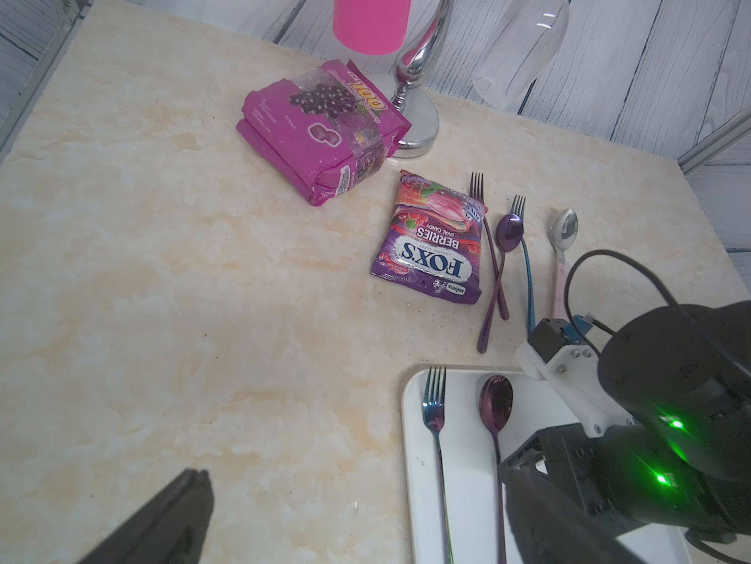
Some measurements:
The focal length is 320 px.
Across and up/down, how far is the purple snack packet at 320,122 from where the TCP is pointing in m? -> 0.026 m to the left / 0.087 m up
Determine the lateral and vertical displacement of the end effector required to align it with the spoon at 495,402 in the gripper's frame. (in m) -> 0.151 m to the right / 0.147 m down
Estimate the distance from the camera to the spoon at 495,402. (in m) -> Around 0.316 m
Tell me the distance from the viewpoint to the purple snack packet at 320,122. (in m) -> Around 0.345 m
